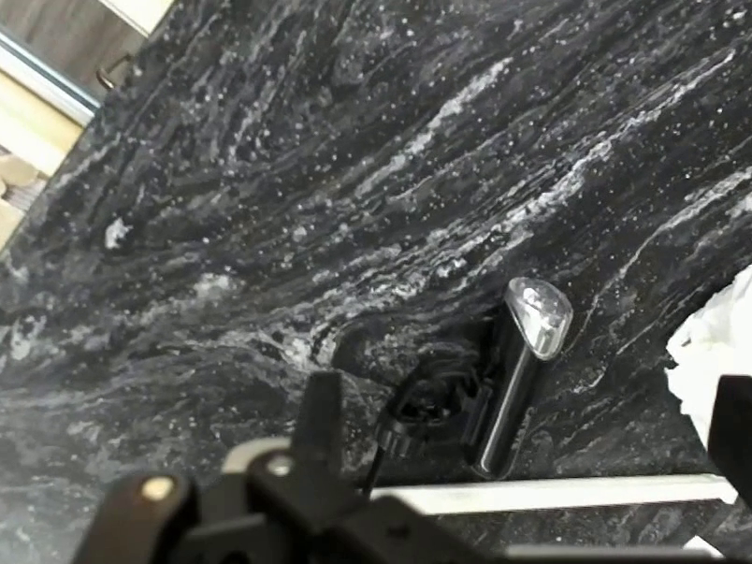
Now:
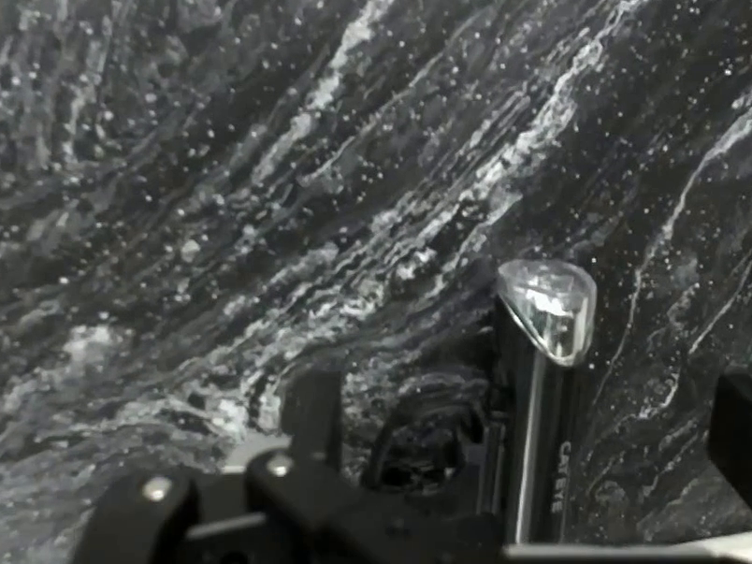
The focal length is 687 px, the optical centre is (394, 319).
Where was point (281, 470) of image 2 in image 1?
on the gripper
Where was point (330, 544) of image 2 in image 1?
on the gripper
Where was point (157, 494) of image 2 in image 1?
on the gripper
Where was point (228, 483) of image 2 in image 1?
on the gripper
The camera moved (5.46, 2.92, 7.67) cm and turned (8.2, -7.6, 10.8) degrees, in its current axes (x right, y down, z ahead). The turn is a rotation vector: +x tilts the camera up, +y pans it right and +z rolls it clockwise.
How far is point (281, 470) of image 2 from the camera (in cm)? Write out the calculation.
Match in image 1: it moves with the camera, so can't triangulate
Estimated depth ≈ 11.3 cm
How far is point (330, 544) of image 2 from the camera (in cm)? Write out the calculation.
Match in image 1: it moves with the camera, so can't triangulate
Estimated depth ≈ 9.2 cm
